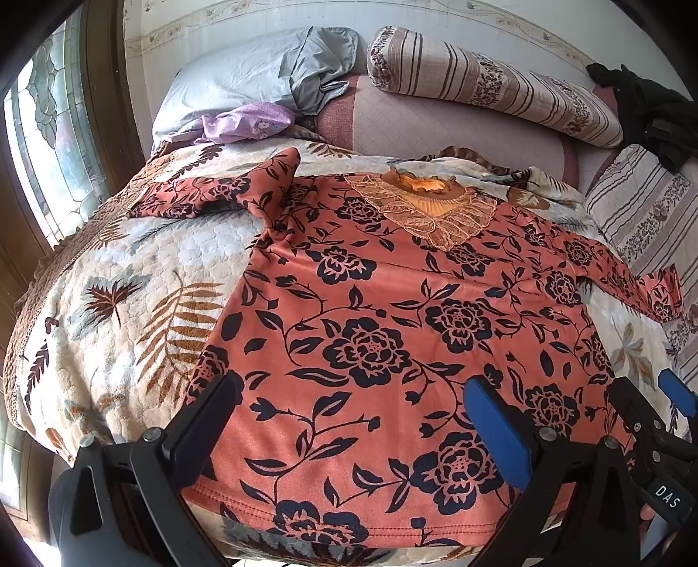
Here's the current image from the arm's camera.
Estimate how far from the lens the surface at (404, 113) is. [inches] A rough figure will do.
It's about 21 inches away.
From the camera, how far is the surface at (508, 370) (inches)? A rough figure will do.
9 inches.
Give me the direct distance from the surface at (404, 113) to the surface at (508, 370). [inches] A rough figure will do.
The distance is about 24 inches.
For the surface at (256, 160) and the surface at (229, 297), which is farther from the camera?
the surface at (256, 160)
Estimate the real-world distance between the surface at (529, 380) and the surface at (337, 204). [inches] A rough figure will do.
The distance is about 14 inches.
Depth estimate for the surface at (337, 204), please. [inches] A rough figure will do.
Approximately 15 inches.
